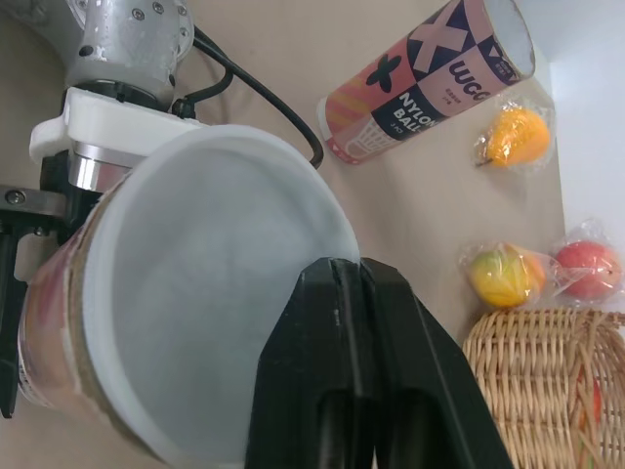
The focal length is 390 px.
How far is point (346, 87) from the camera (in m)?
0.302
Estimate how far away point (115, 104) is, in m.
0.146
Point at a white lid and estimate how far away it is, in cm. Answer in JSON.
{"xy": [207, 236], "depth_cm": 10.2}
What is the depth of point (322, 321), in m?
0.066
